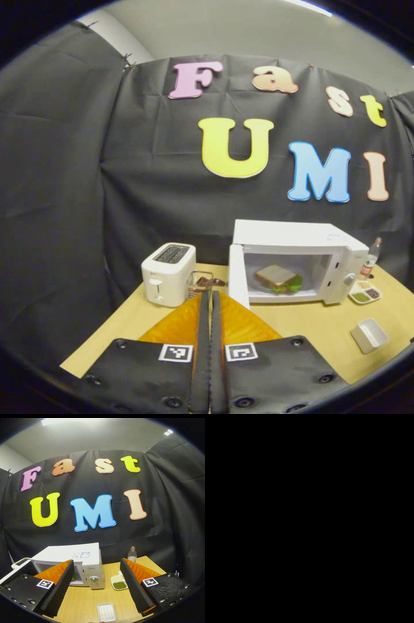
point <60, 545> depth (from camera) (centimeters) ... 66
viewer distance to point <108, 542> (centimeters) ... 70
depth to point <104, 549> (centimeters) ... 70
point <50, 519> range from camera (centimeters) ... 65
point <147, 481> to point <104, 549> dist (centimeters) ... 82
